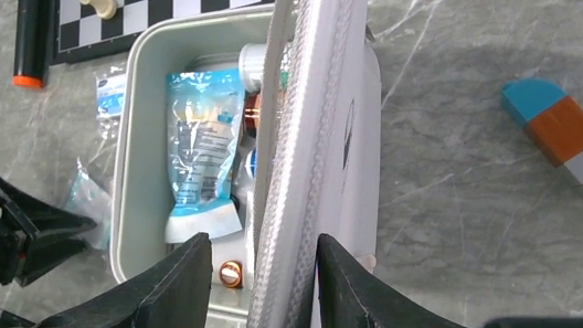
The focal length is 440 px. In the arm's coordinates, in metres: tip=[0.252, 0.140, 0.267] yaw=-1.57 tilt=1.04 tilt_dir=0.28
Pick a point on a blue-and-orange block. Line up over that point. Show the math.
Blue-and-orange block: at (571, 140)
Spot straight below the gripper: (402, 238)
Gap right in the picture ≈ 0.125 m
Gap up in the picture ≈ 0.068 m
Picture right, in the arm's axes = (cos(yaw), sin(yaw)) = (cos(-1.57), sin(-1.57)) = (0.001, -1.000)
Picture up, in the arm's axes = (-sin(yaw), cos(yaw)) = (1.000, 0.001)
Move = gap right * picture right + gap up * picture up = 0.125 * (0.001, -1.000) + 0.068 * (1.000, 0.001) = (0.068, -0.125) m
Goal = tip + move = (0.252, 0.140) + (0.068, -0.125) = (0.320, 0.015) m
Distance to move = sqrt(0.068^2 + (-0.125)^2) = 0.142 m
Lined up already (within 0.02 m)? 0.142 >= 0.02, so no
